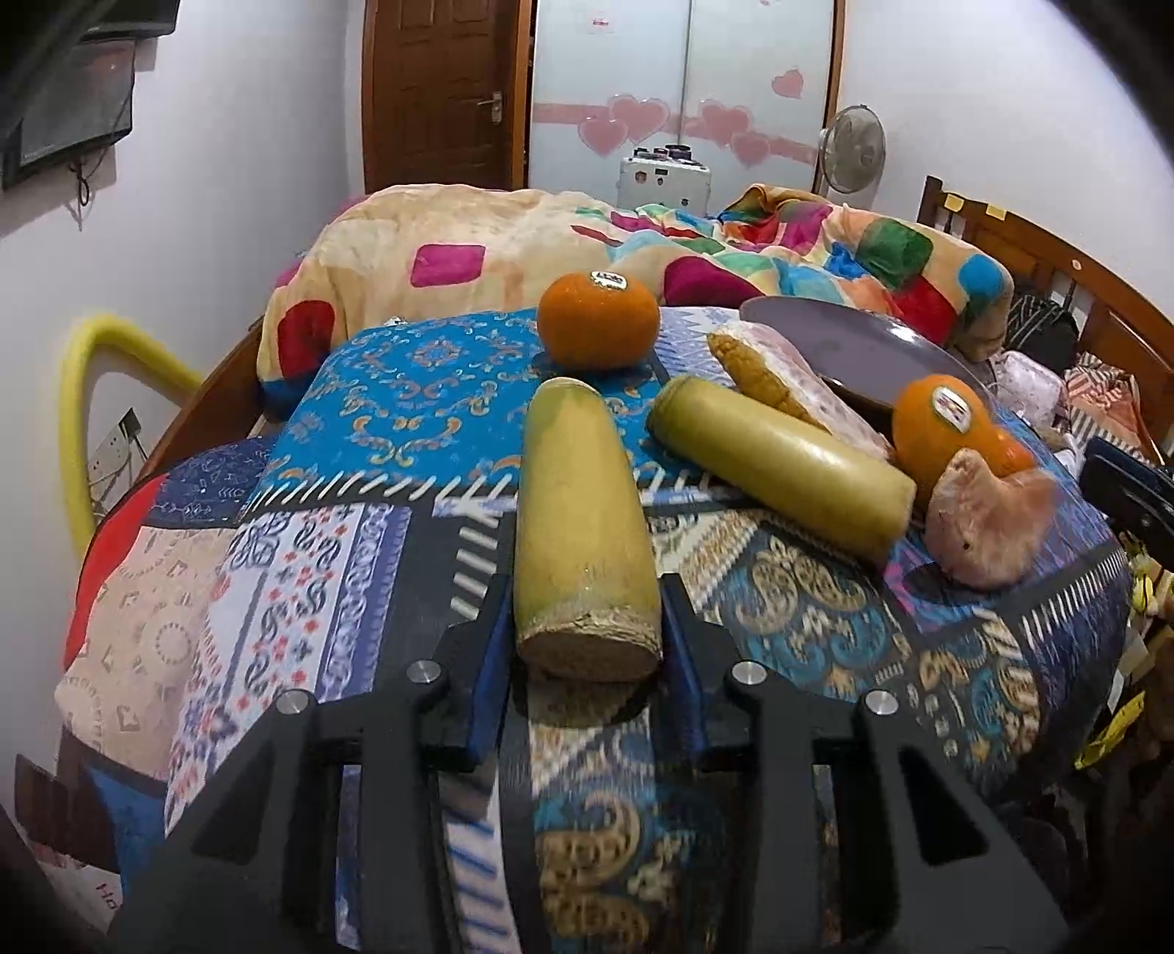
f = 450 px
Is the breadth of the larger orange at pixel (596, 319) smaller than 13cm? Reply YES or NO.
Answer:
YES
Which is further off, the larger orange at pixel (596, 319) or the colourful blanket at pixel (413, 253)?
Answer:
the colourful blanket
